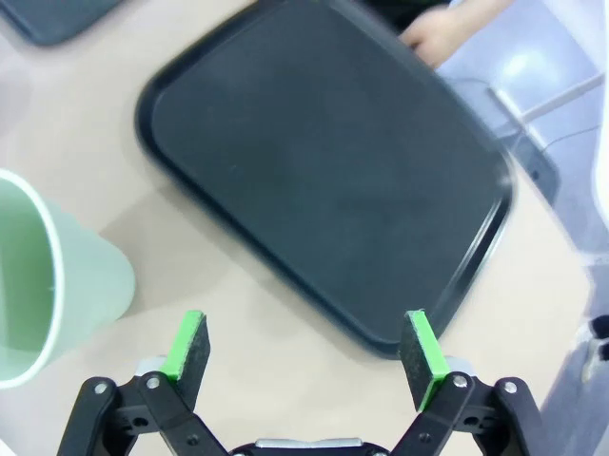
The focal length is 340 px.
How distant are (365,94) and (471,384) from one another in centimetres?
28.9

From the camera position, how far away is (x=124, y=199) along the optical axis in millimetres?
253

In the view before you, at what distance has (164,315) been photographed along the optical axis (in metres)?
0.252

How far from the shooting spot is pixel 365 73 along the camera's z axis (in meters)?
0.314

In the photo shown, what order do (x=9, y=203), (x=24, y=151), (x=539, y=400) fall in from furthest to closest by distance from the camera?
1. (x=539, y=400)
2. (x=24, y=151)
3. (x=9, y=203)

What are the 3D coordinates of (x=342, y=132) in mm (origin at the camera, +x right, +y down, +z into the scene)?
(33, -94, 300)

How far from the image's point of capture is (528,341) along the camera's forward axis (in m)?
0.338

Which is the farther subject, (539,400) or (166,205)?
(539,400)

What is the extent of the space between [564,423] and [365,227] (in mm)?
2171

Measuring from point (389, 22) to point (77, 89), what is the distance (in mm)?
382

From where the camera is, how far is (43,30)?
238 mm

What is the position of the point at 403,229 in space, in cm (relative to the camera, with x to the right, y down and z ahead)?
(8.9, -0.7, 30.5)

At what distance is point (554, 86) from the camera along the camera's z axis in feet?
5.554

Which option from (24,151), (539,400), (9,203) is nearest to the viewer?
(9,203)

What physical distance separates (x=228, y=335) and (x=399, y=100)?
27.3 cm

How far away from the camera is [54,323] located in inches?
3.81

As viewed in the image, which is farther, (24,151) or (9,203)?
(24,151)

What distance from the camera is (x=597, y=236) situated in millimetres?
1652

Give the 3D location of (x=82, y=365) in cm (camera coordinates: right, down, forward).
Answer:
(-18.4, 10.6, 22.9)

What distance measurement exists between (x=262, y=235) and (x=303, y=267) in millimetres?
42

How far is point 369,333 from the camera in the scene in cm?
28.6

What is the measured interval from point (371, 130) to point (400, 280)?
0.141m

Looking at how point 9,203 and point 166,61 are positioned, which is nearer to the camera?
point 9,203
